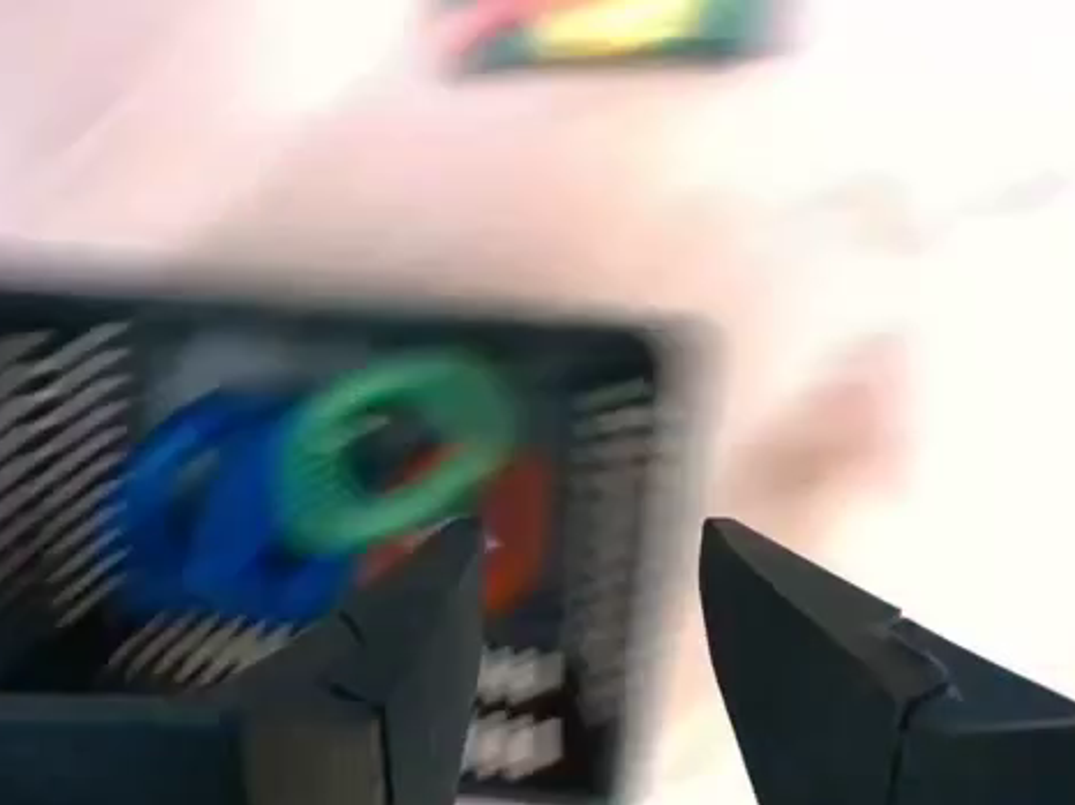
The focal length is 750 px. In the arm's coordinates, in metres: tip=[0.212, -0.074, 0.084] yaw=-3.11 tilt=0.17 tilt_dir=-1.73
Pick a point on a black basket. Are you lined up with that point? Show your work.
Black basket: pixel (33, 464)
Spot straight below the gripper: (550, 433)
Offset right in the image ≈ -0.133 m
Offset up in the image ≈ -0.006 m
Image right, in the arm's axes = (cos(yaw), sin(yaw)) = (cos(-3.11), sin(-3.11)) = (-1.000, -0.032)
Image up, in the arm's axes = (-sin(yaw), cos(yaw)) = (0.032, -1.000)
Move = offset right × image right + offset up × image up = -0.133 × (-1.000, -0.032) + (-0.006) × (0.032, -1.000) = (0.133, 0.010) m
New position = tip + move = (0.212, -0.074) + (0.133, 0.010) = (0.345, -0.064) m
Length of the move = √(0.133² + 0.010²) = 0.133 m
Lined up (within 0.02 m)? 0.133 ≥ 0.02, so no
